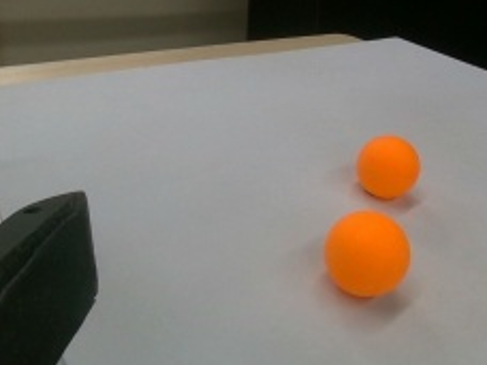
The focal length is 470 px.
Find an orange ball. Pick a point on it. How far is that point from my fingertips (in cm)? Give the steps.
Where the fingertips would meet: at (304, 210), depth ≈ 11.4 cm
Orange ball: at (366, 244), depth ≈ 20.2 cm
Forward = object depth − fingertip depth = 20.2 − 11.4 = 8.8 cm
Right of the fingertips ≈ 3.4 cm
Down from the fingertips ≈ 2.1 cm
Straight-line distance = √(forward² + right² + down²) = √(8.8² + 3.4² + 2.1²) = 9.7 cm
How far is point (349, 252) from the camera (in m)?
0.204
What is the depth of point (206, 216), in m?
0.261
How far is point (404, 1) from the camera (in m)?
1.164
